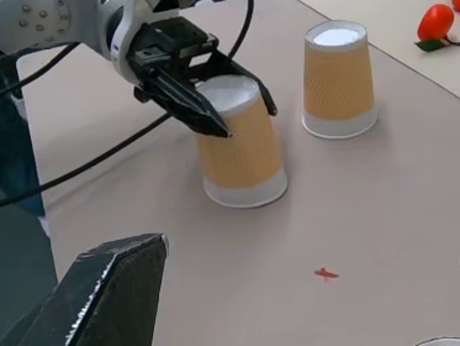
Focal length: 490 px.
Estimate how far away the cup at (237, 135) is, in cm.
38.8
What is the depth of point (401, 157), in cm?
43.6
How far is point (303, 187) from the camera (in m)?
0.42
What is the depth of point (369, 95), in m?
0.45
